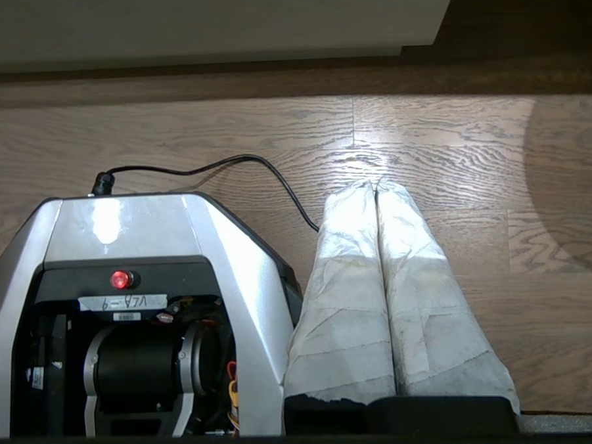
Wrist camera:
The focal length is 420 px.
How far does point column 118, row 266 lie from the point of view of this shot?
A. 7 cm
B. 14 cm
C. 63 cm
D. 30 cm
C.
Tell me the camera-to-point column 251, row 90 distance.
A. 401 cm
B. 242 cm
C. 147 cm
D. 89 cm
D.
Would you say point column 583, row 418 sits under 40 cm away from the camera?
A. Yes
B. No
B.
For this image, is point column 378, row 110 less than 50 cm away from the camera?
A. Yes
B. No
B.
